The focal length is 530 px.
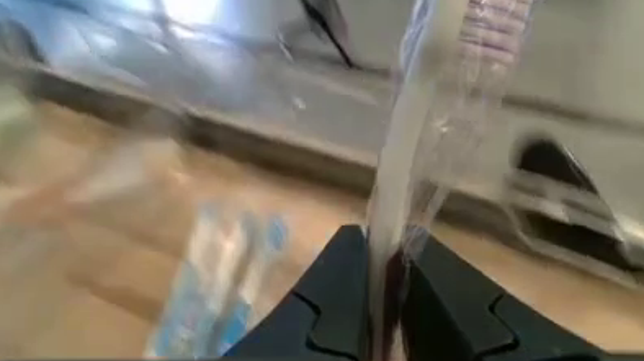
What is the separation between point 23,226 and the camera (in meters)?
0.382

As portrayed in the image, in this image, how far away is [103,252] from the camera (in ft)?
1.187

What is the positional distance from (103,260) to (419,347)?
1.048ft

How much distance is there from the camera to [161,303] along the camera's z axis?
329 millimetres

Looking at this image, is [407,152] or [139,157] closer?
[407,152]

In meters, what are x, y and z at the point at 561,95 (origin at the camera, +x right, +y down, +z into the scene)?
(0.870, -0.309, 1.880)

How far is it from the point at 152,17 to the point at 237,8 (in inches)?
15.41

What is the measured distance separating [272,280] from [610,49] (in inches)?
86.13

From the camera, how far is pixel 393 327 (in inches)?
3.75

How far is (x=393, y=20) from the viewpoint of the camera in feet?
7.585

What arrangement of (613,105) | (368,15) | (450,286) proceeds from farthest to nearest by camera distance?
(368,15) → (613,105) → (450,286)

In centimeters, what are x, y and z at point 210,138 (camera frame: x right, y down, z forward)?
(-8.9, -3.5, 42.6)

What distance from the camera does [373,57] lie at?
2.105m

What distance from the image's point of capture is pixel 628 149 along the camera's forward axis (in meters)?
1.655

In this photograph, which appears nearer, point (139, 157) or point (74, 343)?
point (74, 343)

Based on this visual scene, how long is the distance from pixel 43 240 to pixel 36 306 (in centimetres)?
5.6

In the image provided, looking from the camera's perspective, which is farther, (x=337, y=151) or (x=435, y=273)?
(x=337, y=151)

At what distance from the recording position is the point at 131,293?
1.103 ft

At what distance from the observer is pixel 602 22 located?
7.291ft

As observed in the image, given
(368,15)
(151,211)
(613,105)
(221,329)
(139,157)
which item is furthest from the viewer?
(368,15)

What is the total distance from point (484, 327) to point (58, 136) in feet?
1.532

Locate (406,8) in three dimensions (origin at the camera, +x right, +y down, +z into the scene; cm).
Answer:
(38.8, -78.7, 237.9)

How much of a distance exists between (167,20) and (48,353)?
2.291 m
